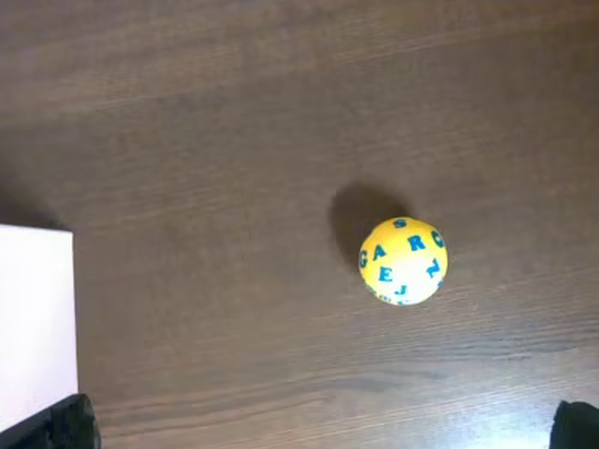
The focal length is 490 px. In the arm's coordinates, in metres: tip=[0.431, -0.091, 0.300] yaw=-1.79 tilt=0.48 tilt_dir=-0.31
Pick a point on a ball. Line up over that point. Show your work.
Ball: at (404, 260)
Going straight down, the gripper lands at: (314, 306)
Gap right in the picture ≈ 0.062 m
Gap up in the picture ≈ 0.037 m
Picture right, in the arm's axes = (cos(yaw), sin(yaw)) = (cos(-1.79), sin(-1.79)) = (-0.217, -0.976)
Picture up, in the arm's axes = (-sin(yaw), cos(yaw)) = (0.976, -0.217)
Move = gap right * picture right + gap up * picture up = 0.062 * (-0.217, -0.976) + 0.037 * (0.976, -0.217) = (0.023, -0.069) m
Goal = tip + move = (0.431, -0.091) + (0.023, -0.069) = (0.454, -0.160) m
Distance to move = sqrt(0.023^2 + (-0.069)^2) = 0.073 m
Lined up to begin with (within 0.02 m)? 0.073 >= 0.02, so no
